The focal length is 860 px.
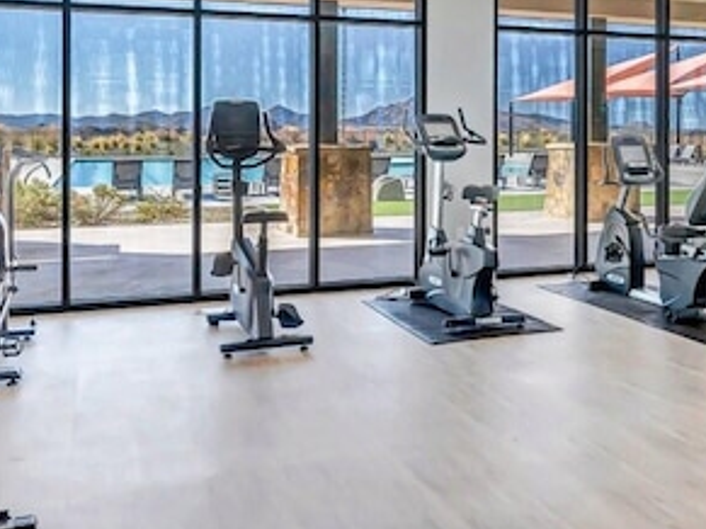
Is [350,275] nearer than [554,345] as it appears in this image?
No

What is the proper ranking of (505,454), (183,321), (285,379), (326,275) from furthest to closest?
(326,275) → (183,321) → (285,379) → (505,454)

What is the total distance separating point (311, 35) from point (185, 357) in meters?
3.24

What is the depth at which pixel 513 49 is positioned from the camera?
8.04 m

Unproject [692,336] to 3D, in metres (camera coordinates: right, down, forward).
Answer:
(2.29, 0.48, 5.72)

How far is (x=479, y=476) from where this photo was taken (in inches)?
139

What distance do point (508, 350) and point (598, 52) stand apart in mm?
4128

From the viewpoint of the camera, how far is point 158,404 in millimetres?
4648

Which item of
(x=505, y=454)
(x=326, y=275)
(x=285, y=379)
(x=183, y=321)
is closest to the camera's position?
(x=505, y=454)

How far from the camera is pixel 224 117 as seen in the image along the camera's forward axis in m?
5.77

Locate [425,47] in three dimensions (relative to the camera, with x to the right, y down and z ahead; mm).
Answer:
(662, -1969, 7623)

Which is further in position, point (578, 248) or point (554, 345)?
point (578, 248)

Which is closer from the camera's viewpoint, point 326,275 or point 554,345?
point 554,345

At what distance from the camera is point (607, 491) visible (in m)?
3.34

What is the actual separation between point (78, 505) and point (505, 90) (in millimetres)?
5832

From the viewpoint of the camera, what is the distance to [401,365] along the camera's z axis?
17.2ft

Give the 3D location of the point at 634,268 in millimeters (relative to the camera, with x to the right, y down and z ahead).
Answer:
(2360, 30, 7087)

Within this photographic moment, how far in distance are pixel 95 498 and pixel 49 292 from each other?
160 inches

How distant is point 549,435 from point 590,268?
15.5 feet

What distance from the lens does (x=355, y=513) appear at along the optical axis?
3252mm

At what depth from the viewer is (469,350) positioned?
18.2ft

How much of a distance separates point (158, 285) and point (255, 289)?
2137 millimetres

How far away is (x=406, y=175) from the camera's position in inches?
315
